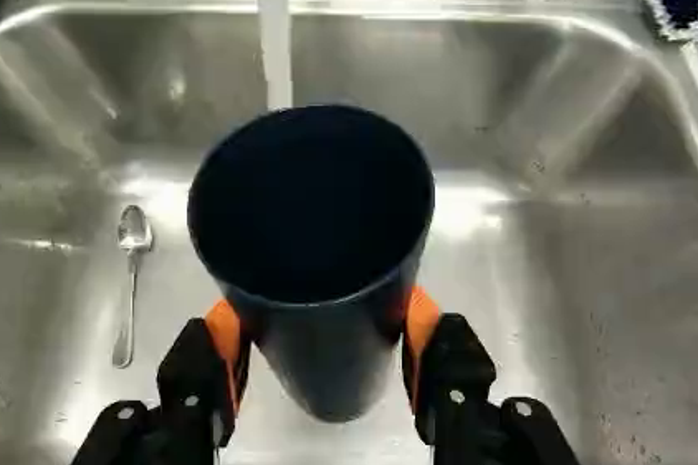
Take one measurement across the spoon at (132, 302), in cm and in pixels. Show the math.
True size ≈ 16.9 cm
Opposite edges: (130, 363), (136, 206)
Size in pixels = √((136 - 130)² + (363 - 206)²) = 157 px
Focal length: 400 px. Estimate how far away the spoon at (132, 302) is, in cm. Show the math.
Depth = focal length × true size / size in pixels = 400 × 16.9 / 157 = 43.1 cm
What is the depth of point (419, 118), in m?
0.415
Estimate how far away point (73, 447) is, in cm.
36.3
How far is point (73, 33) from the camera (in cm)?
33.3
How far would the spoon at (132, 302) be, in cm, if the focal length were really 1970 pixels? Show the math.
Depth = focal length × true size / size in pixels = 1970 × 16.9 / 157 = 212.1 cm
